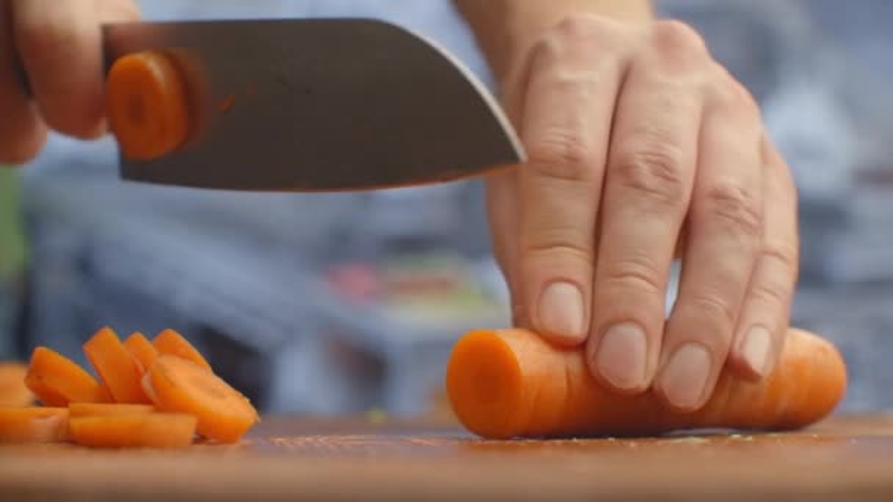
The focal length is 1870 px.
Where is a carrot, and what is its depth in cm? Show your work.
Pixel: (585, 408)
Edges: (447, 388), (840, 394)
Size in pixels = √((840 − 447)² + (394 − 388)²) = 393 px
Physical size ≈ 11.4 cm
Depth = focal length × physical size ÷ size in pixels = 1870 × 11.4 ÷ 393 = 54.2 cm
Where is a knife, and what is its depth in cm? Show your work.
Pixel: (317, 107)
Edges: (106, 69), (514, 131)
Size in pixels = √((514 − 106)² + (131 − 69)²) = 413 px
Physical size ≈ 12.1 cm
Depth = focal length × physical size ÷ size in pixels = 1870 × 12.1 ÷ 413 = 54.8 cm
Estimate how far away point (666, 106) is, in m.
0.561
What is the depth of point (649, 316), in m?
0.527
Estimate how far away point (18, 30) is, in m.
0.583
